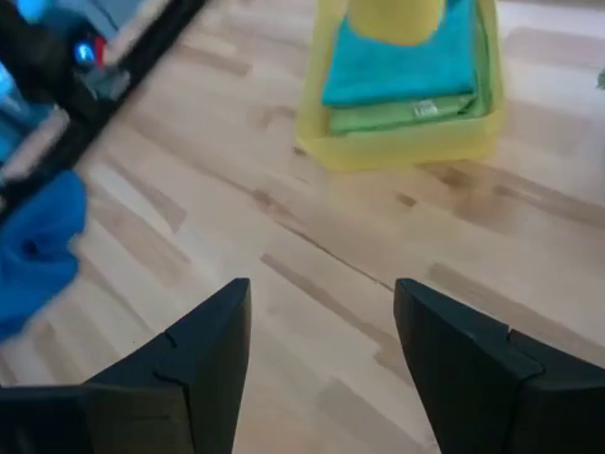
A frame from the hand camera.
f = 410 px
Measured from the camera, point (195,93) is 60.7 cm away.
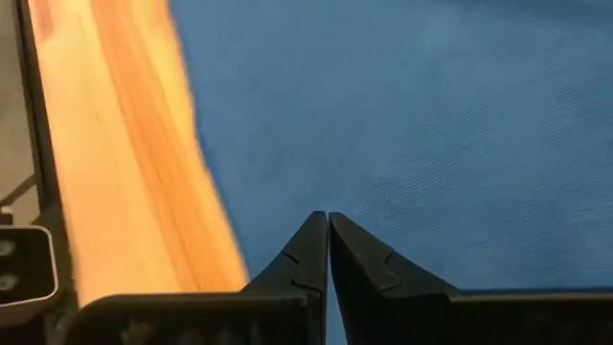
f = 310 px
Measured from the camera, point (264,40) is 16.8 cm away.
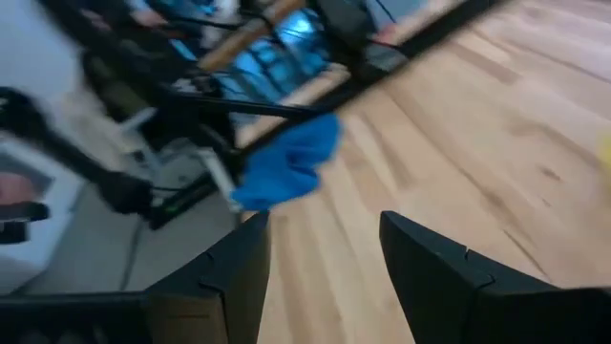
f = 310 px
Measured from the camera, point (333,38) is 59.5 cm away.
